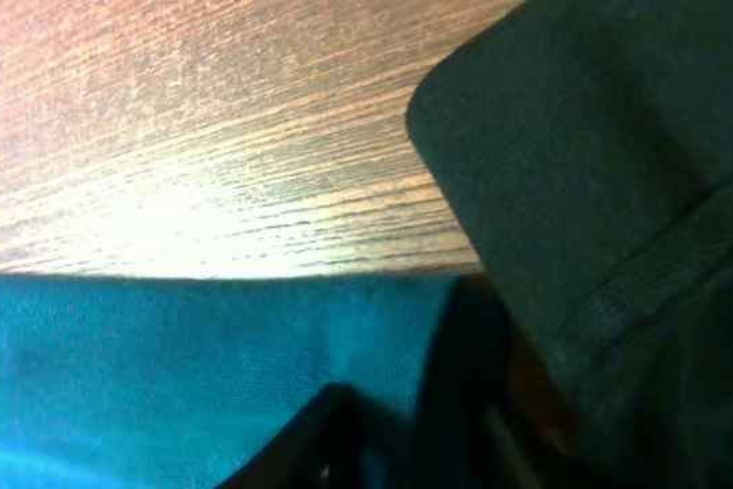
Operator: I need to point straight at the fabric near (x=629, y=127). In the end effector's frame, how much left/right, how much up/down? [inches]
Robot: right 1.5 / up 2.3
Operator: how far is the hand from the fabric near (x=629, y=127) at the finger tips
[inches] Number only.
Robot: 2.8
